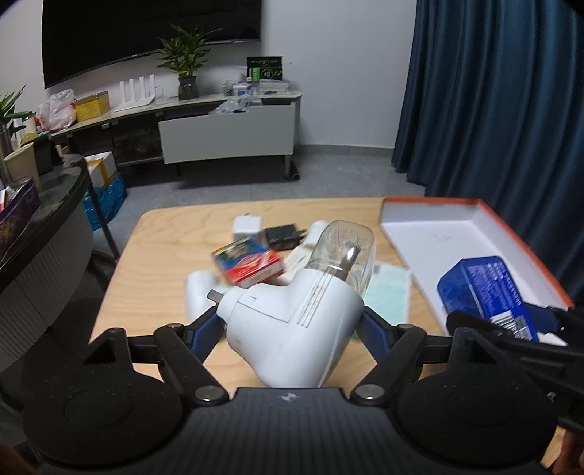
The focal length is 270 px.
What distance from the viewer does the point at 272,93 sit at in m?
1.067

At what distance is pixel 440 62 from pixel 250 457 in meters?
1.540

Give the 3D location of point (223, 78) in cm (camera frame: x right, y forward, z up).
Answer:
(-37.4, 124.8, 94.7)

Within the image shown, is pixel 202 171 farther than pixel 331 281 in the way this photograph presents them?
Yes

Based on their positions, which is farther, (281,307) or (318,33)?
(318,33)

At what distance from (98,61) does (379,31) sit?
1575mm

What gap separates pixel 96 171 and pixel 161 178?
17.13 inches

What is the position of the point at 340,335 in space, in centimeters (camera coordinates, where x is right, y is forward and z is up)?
(2.1, 11.4, -3.7)

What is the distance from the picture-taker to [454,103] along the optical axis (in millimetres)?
969

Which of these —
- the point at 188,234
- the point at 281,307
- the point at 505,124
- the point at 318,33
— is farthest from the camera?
the point at 318,33

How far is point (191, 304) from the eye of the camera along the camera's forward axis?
0.228 meters

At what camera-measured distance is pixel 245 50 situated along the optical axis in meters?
1.161

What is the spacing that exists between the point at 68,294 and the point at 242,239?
429mm

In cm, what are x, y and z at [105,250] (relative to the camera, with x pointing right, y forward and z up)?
(-71.8, 87.5, 0.4)

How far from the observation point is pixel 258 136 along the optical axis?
42.22 inches

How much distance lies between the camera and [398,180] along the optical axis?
1407mm

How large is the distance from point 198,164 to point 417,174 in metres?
1.247

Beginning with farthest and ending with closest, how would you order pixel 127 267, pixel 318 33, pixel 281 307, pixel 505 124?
pixel 318 33 > pixel 505 124 > pixel 127 267 > pixel 281 307

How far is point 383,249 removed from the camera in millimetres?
360

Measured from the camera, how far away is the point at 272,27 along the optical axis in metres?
1.091

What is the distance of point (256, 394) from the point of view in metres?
0.059

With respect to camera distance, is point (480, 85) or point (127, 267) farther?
point (480, 85)

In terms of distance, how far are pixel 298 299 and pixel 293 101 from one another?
1168 millimetres
